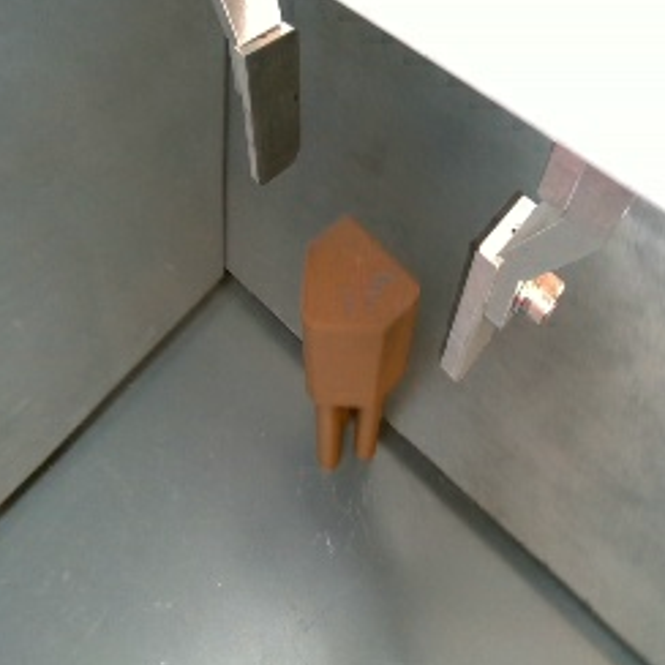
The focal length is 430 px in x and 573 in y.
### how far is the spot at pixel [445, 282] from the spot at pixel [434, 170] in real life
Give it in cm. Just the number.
4.3

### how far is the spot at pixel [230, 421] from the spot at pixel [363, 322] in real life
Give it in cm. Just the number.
12.2

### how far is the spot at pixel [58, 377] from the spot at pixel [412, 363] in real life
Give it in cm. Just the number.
18.4

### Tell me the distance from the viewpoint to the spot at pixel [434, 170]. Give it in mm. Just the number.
214

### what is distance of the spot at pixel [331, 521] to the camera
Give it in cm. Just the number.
21.3

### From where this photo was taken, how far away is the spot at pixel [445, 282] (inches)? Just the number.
8.3

